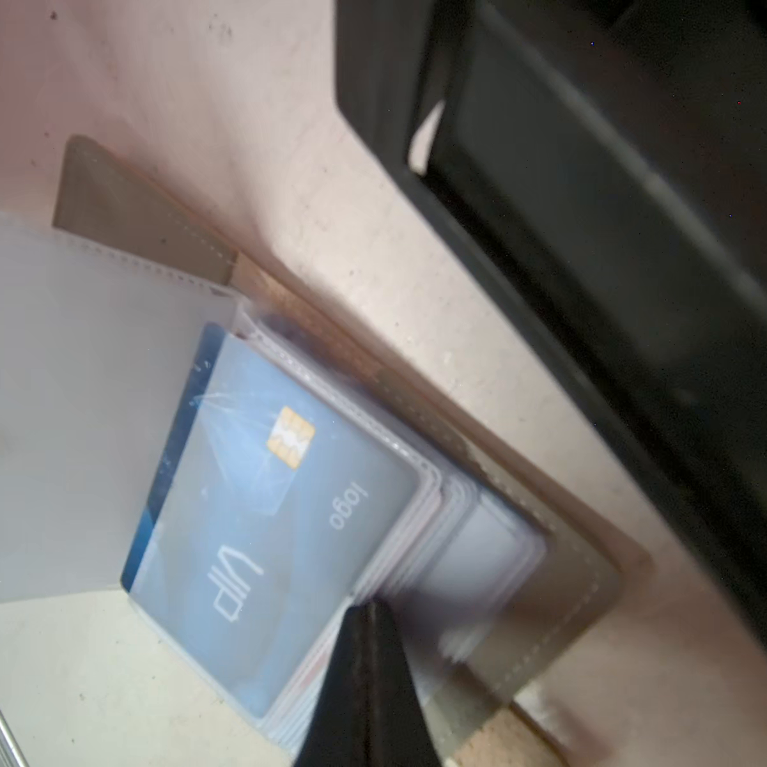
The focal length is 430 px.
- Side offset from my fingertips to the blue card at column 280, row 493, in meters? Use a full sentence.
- The left/right displacement of the blue card at column 280, row 493 relative to the tool tip is 0.02 m left.
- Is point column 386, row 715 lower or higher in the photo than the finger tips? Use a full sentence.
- In the photo, point column 386, row 715 appears lower than the finger tips.
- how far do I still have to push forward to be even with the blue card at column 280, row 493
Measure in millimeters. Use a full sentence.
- The approach depth from the fingertips to the blue card at column 280, row 493 is about 14 mm.
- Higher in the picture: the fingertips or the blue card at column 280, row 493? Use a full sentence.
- The blue card at column 280, row 493 is higher in the picture.
